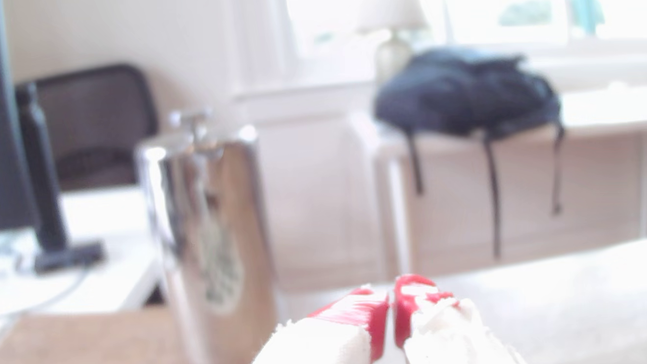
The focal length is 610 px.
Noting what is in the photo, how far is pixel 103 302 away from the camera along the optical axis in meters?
0.609

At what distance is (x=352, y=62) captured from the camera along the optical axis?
74.14 inches

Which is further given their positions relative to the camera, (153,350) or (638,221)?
(638,221)

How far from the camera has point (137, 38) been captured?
183.7cm

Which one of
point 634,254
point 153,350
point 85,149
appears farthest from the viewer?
point 85,149

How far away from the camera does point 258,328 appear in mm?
473

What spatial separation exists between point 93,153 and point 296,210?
70.1cm

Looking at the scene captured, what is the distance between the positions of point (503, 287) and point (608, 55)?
5.599 ft

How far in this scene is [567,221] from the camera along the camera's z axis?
2.046 meters

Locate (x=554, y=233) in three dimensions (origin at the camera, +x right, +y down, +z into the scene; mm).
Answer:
(836, 191, 2059)

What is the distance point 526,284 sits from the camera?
0.533 meters

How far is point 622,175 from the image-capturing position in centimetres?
199.8

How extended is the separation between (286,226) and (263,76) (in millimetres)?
504

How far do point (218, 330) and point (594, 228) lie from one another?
1.932 meters

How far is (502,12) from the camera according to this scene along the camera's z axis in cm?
186.7

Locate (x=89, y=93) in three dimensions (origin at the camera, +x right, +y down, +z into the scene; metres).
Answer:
(-0.745, -0.277, 1.781)

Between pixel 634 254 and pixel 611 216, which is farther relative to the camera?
pixel 611 216

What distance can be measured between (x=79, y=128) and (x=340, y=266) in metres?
0.993

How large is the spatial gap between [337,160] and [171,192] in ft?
5.073

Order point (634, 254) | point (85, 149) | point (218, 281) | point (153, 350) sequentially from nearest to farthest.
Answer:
1. point (218, 281)
2. point (153, 350)
3. point (634, 254)
4. point (85, 149)

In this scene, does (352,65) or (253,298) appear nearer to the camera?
(253,298)

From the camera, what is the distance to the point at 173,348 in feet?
1.633

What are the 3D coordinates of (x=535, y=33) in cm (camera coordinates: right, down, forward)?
(71.1, -50.2, 188.7)
